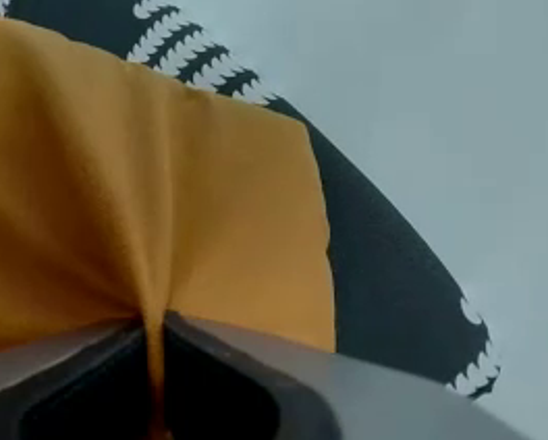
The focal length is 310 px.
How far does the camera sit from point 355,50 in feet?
1.239

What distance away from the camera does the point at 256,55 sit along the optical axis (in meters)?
0.425

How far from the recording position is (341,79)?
15.61 inches

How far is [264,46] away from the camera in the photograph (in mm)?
418

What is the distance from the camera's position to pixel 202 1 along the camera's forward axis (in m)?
0.427

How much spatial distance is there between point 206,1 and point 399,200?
415 millimetres

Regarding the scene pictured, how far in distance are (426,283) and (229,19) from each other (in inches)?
17.79

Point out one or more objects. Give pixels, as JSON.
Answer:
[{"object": "pillow", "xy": [63, 183]}]

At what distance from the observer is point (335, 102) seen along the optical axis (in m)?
0.408

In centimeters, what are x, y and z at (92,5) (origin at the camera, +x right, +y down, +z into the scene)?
(-32.4, -41.3, 43.5)

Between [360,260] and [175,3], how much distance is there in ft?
1.635

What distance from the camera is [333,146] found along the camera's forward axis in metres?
0.419

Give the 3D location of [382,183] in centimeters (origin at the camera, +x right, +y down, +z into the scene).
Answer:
(14.0, -4.3, 41.5)

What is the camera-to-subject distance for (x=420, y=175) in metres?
0.395

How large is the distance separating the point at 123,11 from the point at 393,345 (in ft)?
2.123

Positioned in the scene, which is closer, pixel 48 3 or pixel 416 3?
pixel 416 3

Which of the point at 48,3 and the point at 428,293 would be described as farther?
the point at 48,3

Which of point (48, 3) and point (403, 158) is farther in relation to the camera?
point (48, 3)
